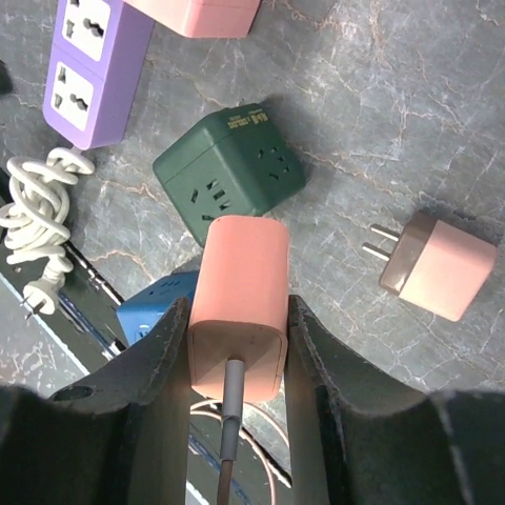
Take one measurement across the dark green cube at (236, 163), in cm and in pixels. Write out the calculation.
Real size ≈ 7.2 cm
Opposite edges: (174, 203), (281, 136)
Apparent size = sqrt((281 - 174)^2 + (203 - 136)^2) = 126 px
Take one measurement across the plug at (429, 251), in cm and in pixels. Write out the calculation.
Real size ≈ 4.3 cm
Opposite edges: (406, 300), (443, 222)
Apparent size = sqrt((443 - 406)^2 + (300 - 222)^2) = 86 px
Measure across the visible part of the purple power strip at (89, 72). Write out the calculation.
Real size ≈ 5.8 cm
Opposite edges: (49, 66), (138, 80)
Apparent size = sqrt((138 - 49)^2 + (80 - 66)^2) = 90 px
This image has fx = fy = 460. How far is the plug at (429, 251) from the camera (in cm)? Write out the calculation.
Depth = focal length * real size / apparent size = 460 * 4.3 / 86 = 23.0 cm
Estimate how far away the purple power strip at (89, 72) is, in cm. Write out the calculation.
Depth = focal length * real size / apparent size = 460 * 5.8 / 90 = 29.6 cm
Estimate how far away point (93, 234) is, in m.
0.392
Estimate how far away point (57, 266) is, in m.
0.405
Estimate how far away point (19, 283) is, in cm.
47.6
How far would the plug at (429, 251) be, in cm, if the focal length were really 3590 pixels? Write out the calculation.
Depth = focal length * real size / apparent size = 3590 * 4.3 / 86 = 179.5 cm
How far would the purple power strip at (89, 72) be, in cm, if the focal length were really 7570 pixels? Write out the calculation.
Depth = focal length * real size / apparent size = 7570 * 5.8 / 90 = 487.8 cm
